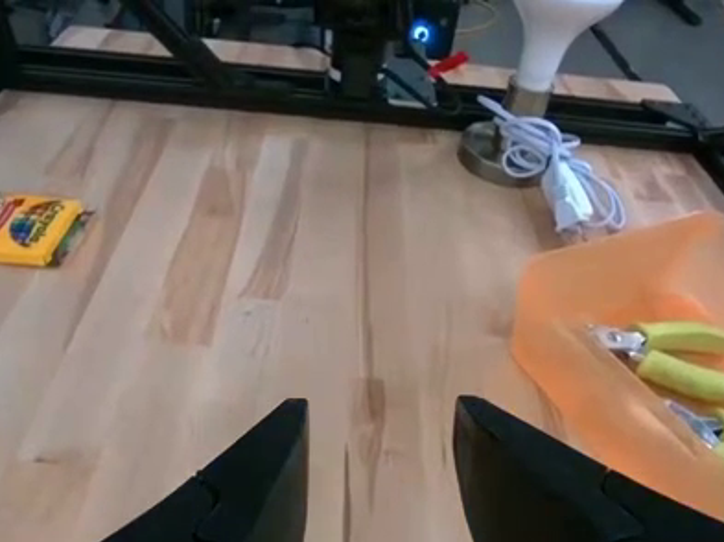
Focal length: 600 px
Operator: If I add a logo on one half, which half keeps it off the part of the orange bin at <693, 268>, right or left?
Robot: left
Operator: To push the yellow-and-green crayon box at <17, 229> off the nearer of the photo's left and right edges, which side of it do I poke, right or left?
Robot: right
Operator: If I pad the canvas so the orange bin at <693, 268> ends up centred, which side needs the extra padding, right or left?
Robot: right
